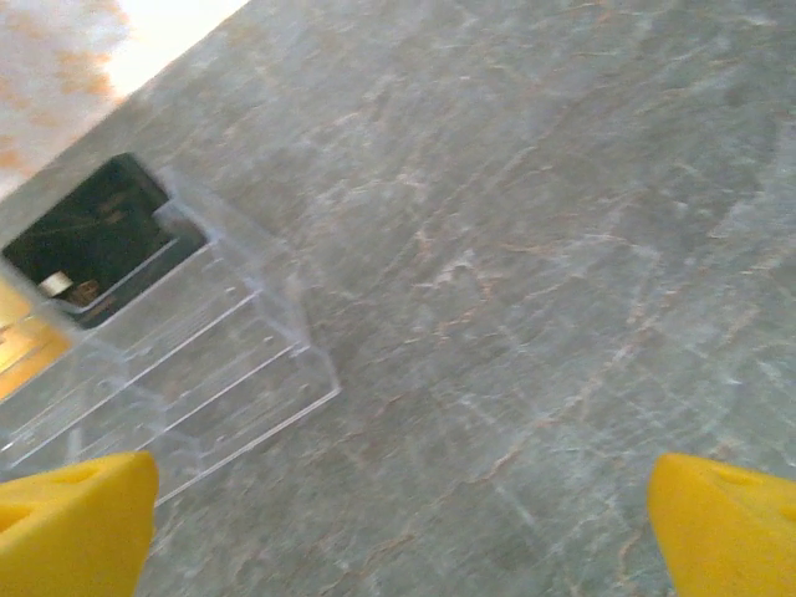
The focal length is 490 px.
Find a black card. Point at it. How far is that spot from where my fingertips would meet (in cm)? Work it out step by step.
Where the fingertips would meet: pixel (404, 477), depth: about 9.3 cm
Black card: pixel (93, 236), depth: about 22.1 cm
Ahead = object depth - fingertip depth = 22.1 - 9.3 = 12.8 cm
Right of the fingertips: about -14.2 cm
Down from the fingertips: about -6.2 cm
Total distance = sqrt(ahead^2 + right^2 + down^2) = sqrt(12.8^2 + (-14.2)^2 + (-6.2)^2) = 20.1 cm
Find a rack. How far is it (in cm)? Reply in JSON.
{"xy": [174, 361], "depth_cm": 31.6}
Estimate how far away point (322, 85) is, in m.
0.361
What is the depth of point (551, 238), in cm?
23.9
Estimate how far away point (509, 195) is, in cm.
25.8
